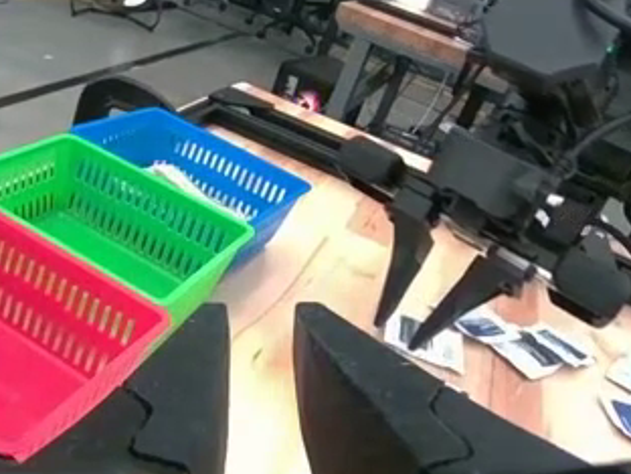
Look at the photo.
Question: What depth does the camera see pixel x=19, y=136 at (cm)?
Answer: 237 cm

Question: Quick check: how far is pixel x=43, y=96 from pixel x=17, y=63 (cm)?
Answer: 39 cm

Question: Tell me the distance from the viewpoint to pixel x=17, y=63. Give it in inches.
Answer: 117 in

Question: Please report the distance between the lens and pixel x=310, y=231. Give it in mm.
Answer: 569 mm

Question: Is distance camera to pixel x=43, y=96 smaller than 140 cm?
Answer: No

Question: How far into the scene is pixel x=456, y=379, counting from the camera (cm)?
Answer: 46 cm

